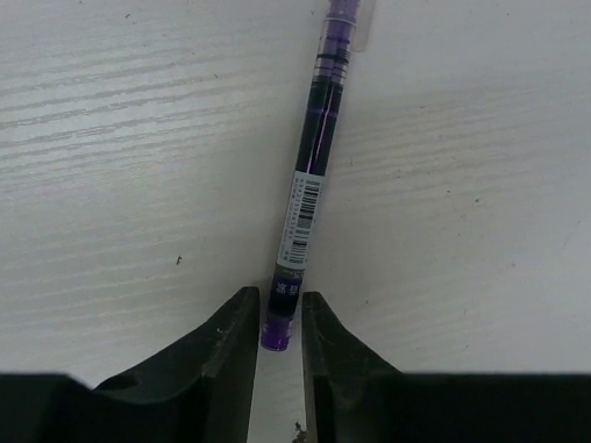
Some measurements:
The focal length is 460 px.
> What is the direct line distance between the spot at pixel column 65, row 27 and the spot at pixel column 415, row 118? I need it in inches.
It's about 4.1 inches.
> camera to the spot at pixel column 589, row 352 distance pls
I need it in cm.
Estimated at 16.4 centimeters.
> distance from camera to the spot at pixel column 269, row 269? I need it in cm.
The depth is 14.5 centimeters.
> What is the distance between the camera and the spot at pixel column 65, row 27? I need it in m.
0.126 meters or so.
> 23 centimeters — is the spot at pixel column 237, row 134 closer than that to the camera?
Yes.
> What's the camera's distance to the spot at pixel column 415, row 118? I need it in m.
Roughly 0.142 meters from the viewpoint.
